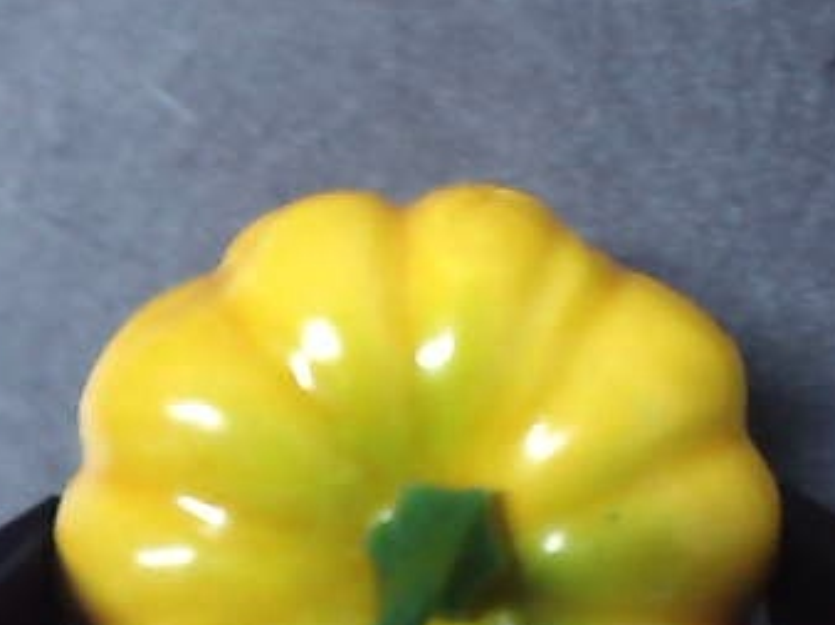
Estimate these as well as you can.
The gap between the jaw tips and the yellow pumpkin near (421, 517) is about 29 millimeters.
